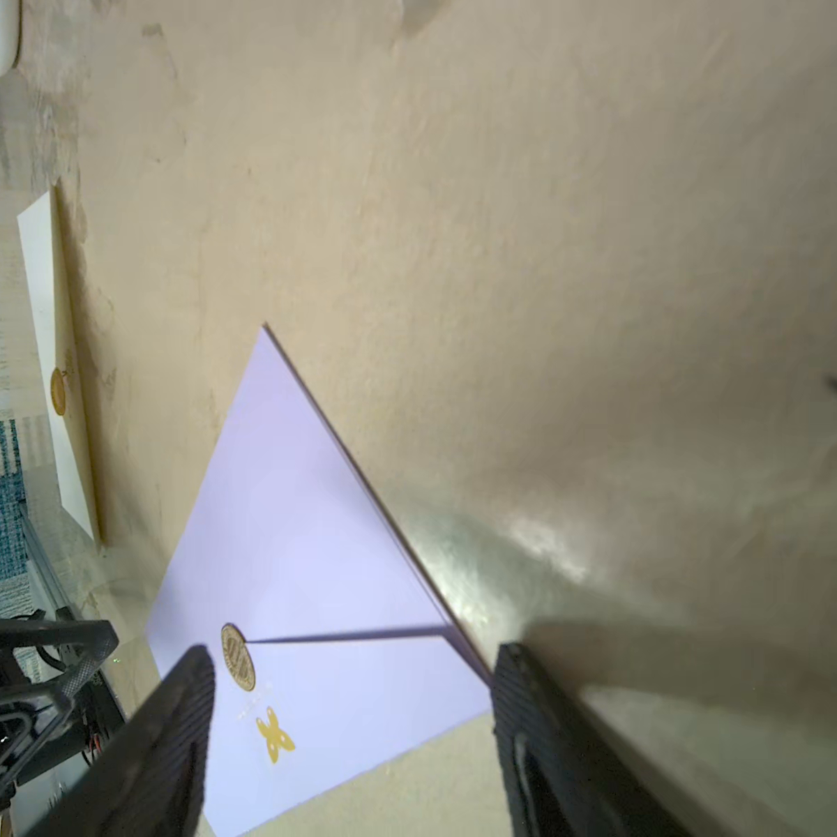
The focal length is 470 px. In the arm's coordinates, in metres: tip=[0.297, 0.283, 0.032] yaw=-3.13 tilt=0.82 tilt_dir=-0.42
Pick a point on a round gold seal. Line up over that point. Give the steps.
Round gold seal: pixel (234, 643)
Going straight down, the gripper lands at: (427, 630)
Gap right in the picture: about -0.100 m
Gap up in the picture: about -0.052 m
Picture right, in the arm's axes = (cos(yaw), sin(yaw)) = (cos(-3.13), sin(-3.13)) = (-1.000, -0.012)
Picture up, in the arm's axes = (-sin(yaw), cos(yaw)) = (0.012, -1.000)
Move = gap right * picture right + gap up * picture up = -0.100 * (-1.000, -0.012) + (-0.052) * (0.012, -1.000) = (0.099, 0.053) m
Goal = tip + move = (0.297, 0.283) + (0.099, 0.053) = (0.396, 0.336) m
Length of the move = sqrt(0.099^2 + 0.053^2) = 0.112 m
Already lined up (within 0.02 m)? 0.112 >= 0.02, so no
